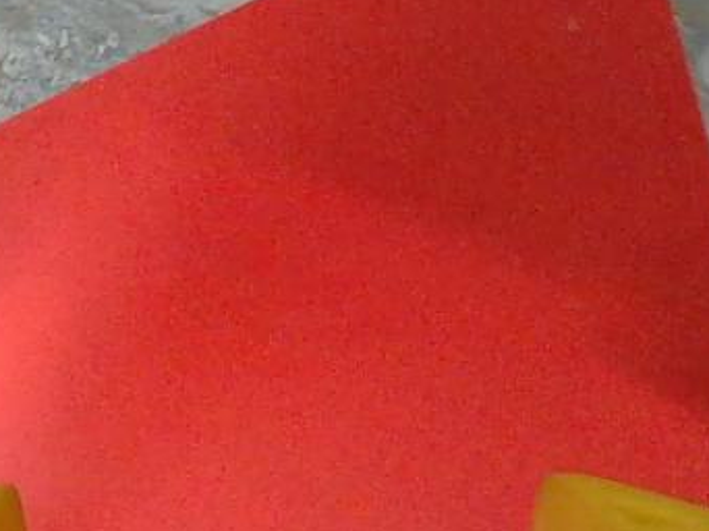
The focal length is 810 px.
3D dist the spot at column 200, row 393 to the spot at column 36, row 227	5.4 cm
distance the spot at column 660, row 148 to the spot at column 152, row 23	9.2 cm
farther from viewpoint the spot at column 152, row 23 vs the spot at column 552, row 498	the spot at column 152, row 23
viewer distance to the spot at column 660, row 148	11.0 cm
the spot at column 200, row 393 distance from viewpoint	15.7 cm
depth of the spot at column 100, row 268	16.5 cm
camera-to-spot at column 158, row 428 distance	16.4 cm
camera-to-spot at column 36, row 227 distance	17.3 cm
